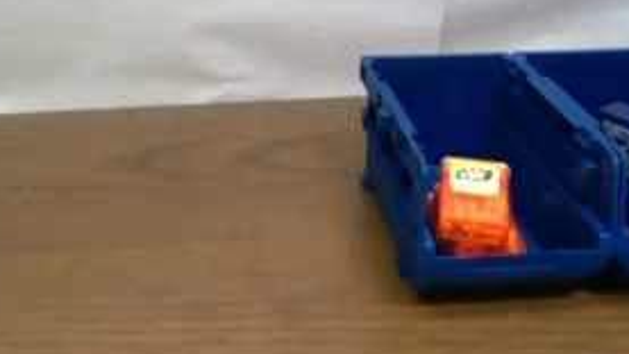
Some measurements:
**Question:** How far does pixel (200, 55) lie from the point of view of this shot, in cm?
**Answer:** roughly 59.3 cm

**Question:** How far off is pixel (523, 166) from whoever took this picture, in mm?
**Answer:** roughly 456 mm

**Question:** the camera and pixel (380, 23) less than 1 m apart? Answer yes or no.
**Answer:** yes

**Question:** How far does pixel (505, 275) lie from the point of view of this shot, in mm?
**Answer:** roughly 383 mm

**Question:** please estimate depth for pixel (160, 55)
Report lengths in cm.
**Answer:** roughly 58.8 cm

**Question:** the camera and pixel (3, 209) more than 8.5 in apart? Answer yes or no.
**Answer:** yes

